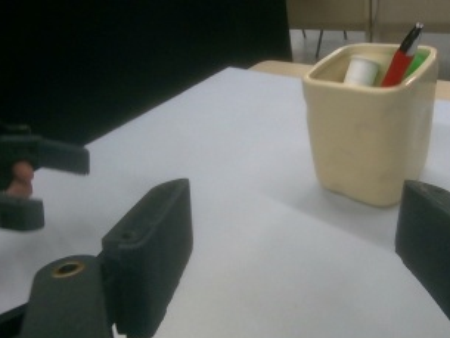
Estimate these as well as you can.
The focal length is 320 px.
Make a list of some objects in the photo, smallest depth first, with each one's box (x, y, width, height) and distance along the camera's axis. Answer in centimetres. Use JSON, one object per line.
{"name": "red pen", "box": [381, 22, 42, 65], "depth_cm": 19.1}
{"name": "beige plastic cup", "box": [302, 44, 136, 163], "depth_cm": 23.2}

